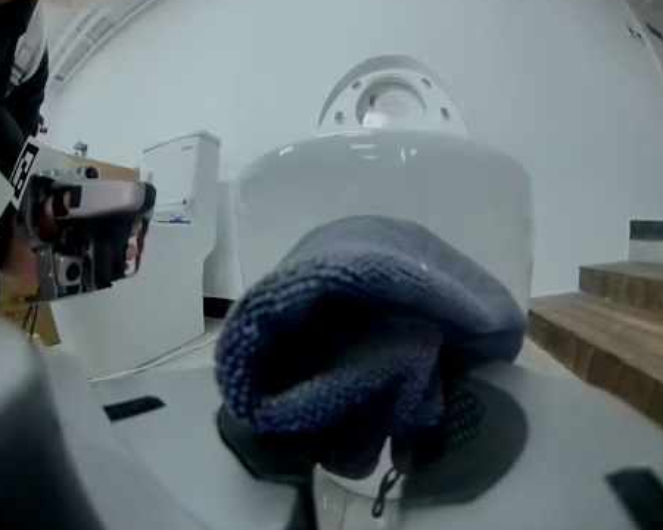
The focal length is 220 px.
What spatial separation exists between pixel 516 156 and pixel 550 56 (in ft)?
2.079

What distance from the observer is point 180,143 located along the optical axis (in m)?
0.658

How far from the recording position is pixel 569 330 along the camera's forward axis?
0.349 meters

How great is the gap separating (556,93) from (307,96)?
1.071 meters

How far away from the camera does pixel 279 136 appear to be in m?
0.784

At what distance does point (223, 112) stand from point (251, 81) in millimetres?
186

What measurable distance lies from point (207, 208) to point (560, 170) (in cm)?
132.7

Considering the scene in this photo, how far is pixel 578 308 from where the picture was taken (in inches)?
16.86

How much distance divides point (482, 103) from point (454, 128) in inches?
15.25

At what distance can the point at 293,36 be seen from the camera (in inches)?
28.27

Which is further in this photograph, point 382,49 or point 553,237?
point 382,49

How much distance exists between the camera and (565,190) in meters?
0.523

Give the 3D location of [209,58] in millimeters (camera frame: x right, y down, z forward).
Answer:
(-710, -1038, 842)

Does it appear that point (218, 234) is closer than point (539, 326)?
No

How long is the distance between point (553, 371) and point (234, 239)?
43.38 inches

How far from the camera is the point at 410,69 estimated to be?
551 mm

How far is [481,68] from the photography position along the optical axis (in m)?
0.539

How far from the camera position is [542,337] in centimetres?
44.7

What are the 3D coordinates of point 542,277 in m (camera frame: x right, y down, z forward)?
(0.757, 0.075, 0.593)

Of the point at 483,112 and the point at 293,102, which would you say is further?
the point at 293,102

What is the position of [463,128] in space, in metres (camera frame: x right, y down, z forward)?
(0.315, -0.333, 0.418)
